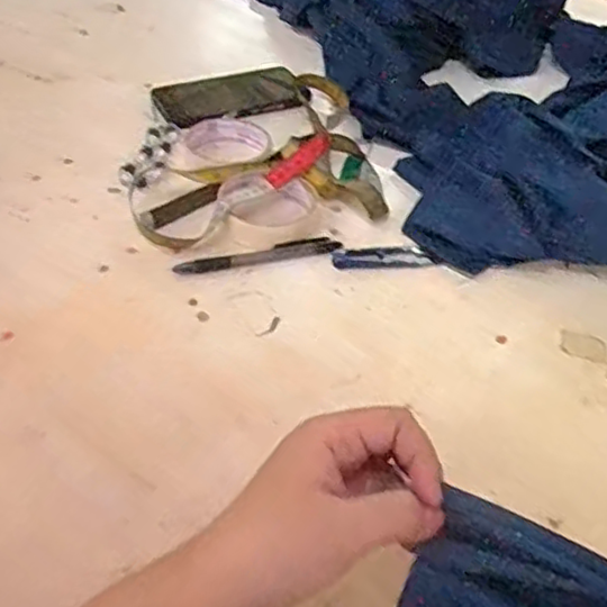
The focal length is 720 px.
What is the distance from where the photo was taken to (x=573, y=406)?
50.3 centimetres

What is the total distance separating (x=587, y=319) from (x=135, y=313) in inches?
13.44

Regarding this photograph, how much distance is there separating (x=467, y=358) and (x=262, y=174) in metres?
0.237

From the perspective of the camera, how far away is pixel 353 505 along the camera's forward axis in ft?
0.991

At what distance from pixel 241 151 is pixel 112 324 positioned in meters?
0.251

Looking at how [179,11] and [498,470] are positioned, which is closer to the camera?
[498,470]

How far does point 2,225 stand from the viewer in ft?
1.885

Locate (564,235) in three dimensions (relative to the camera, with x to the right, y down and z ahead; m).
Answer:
(0.217, -0.058, 0.598)

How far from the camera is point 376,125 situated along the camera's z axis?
2.394 feet

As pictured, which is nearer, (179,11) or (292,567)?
(292,567)

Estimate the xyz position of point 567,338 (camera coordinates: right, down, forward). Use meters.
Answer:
(0.196, 0.025, 0.546)

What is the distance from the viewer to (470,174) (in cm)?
60.9

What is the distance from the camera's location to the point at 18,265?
544 millimetres

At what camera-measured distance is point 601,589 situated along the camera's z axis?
31.4 centimetres

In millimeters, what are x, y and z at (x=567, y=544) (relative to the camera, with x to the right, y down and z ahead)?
(110, 99, 318)

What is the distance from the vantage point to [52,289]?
1.749 feet

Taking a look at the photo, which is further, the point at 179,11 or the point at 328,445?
the point at 179,11

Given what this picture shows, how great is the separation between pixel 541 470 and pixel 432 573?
0.173 m

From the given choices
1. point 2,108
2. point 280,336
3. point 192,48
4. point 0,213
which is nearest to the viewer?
point 280,336

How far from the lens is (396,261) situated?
0.588m

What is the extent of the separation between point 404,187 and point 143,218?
0.244 metres

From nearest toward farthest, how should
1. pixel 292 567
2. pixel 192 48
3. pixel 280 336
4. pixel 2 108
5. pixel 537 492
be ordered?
pixel 292 567, pixel 537 492, pixel 280 336, pixel 2 108, pixel 192 48

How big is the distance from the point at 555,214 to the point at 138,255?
0.342 metres
